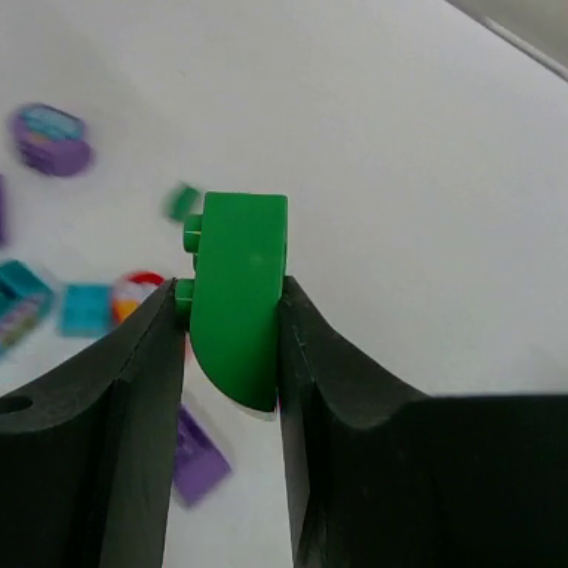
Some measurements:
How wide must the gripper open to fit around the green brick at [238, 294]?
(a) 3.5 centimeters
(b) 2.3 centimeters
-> b
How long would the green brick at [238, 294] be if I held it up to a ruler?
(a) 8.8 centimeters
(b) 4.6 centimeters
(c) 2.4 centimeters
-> b
